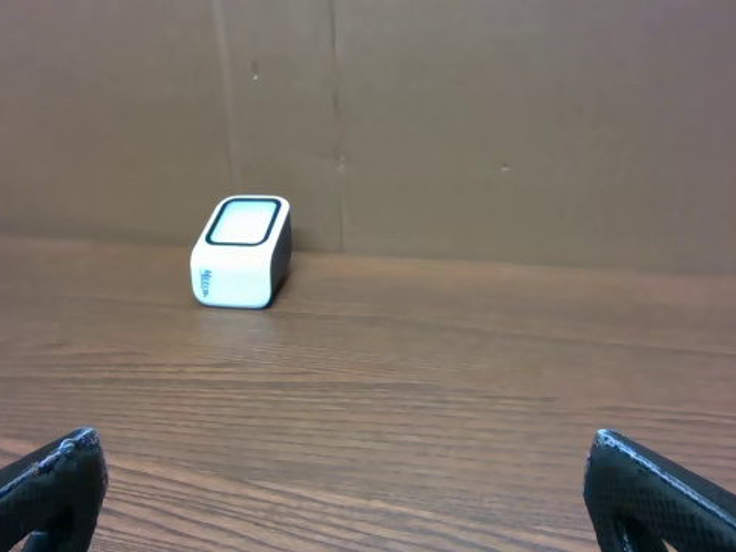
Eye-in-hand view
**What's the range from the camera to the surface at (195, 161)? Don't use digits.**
six hundred fifty-seven millimetres

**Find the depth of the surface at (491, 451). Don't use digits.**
three hundred forty-six millimetres

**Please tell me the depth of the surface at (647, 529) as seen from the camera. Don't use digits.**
eighty-one millimetres

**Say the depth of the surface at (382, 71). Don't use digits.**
five hundred sixty-three millimetres

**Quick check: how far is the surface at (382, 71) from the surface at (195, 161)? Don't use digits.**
two hundred seventy-seven millimetres

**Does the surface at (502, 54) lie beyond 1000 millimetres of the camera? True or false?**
false

